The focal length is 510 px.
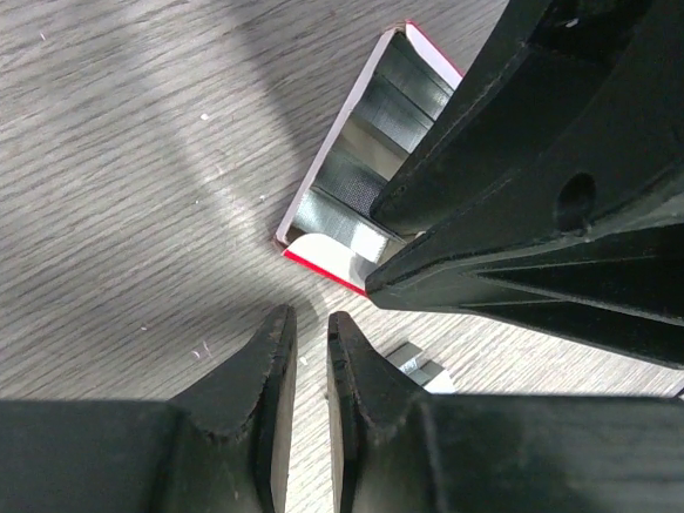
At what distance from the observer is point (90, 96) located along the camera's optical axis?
0.110 metres

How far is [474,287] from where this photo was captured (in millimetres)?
118

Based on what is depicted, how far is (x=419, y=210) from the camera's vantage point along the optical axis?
14.4 cm

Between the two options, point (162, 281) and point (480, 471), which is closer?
point (480, 471)

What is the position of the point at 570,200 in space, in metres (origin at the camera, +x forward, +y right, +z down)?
(0.077, 0.034, -0.008)

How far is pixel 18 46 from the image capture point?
101 millimetres

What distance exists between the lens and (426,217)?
147mm

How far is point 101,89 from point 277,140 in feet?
0.147

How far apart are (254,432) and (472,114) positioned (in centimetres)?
8.1

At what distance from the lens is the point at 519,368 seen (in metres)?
0.217

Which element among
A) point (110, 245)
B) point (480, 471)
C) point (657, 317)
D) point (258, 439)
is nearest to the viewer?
point (480, 471)

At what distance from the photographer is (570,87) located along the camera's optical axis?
0.335 ft

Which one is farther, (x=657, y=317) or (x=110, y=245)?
(x=110, y=245)

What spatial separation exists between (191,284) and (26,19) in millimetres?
70

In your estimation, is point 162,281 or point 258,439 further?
point 162,281

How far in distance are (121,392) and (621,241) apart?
121 mm

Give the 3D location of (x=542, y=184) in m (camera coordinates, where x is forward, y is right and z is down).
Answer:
(0.082, 0.032, -0.011)

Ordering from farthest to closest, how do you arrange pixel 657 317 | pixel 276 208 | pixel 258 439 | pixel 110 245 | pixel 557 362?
1. pixel 557 362
2. pixel 276 208
3. pixel 110 245
4. pixel 657 317
5. pixel 258 439

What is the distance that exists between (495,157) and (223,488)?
3.86 inches

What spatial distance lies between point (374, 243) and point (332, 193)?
0.92 inches

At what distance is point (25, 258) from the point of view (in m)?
0.111

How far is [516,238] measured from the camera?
87 mm

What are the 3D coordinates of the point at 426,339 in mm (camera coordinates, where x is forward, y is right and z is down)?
(184, 30, 30)
